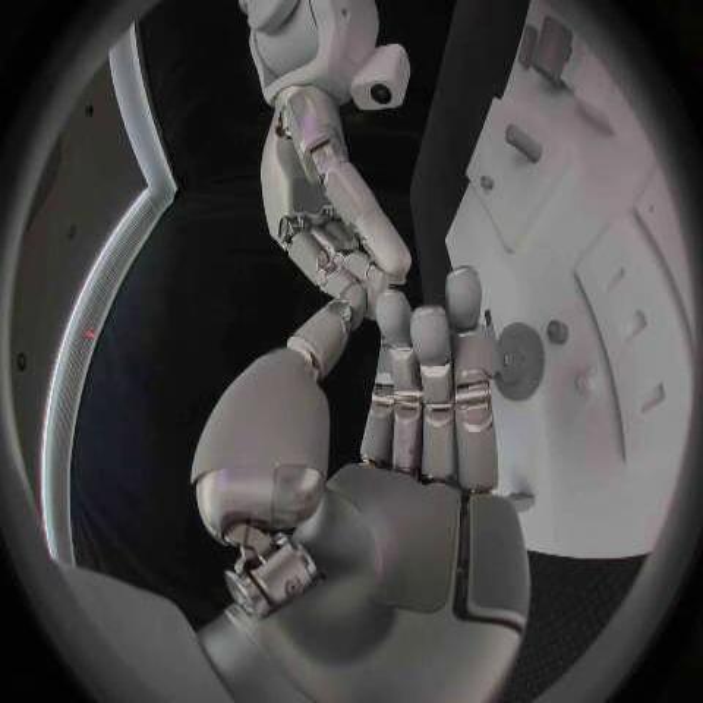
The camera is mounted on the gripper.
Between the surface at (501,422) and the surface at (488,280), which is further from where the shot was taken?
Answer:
the surface at (488,280)
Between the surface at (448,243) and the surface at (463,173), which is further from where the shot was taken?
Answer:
the surface at (448,243)
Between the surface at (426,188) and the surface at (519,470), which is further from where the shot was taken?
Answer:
the surface at (426,188)
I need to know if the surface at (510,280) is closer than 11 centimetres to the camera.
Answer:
no
